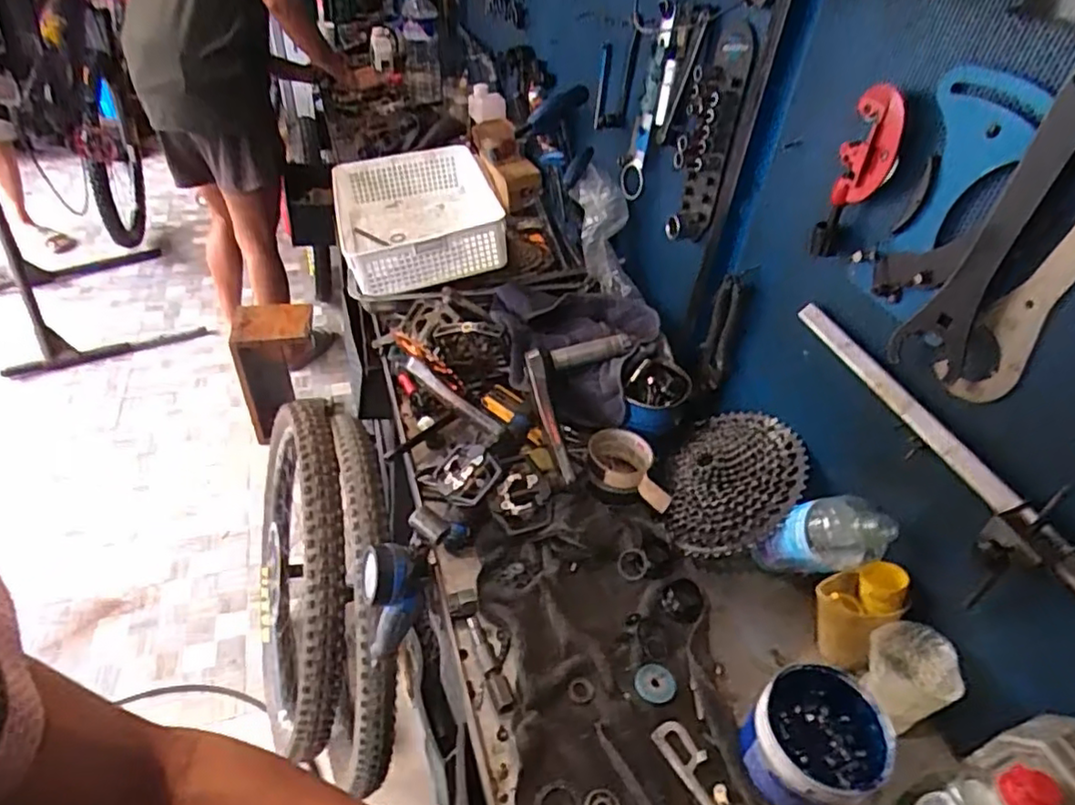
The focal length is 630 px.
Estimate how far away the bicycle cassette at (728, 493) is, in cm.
73.8
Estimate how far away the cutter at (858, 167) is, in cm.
57.6
